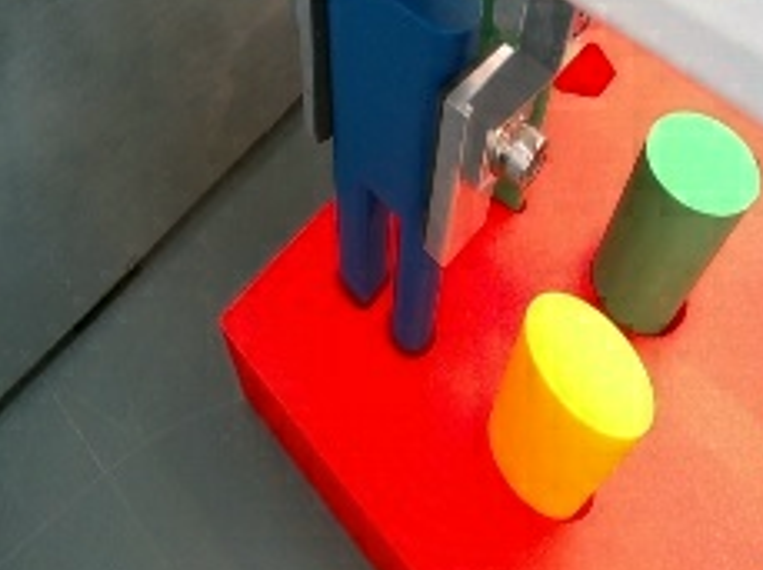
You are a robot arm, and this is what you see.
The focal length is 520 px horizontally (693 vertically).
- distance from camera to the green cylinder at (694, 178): 0.15 m
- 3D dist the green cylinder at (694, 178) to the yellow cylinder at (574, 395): 0.07 m
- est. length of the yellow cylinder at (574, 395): 0.05 m
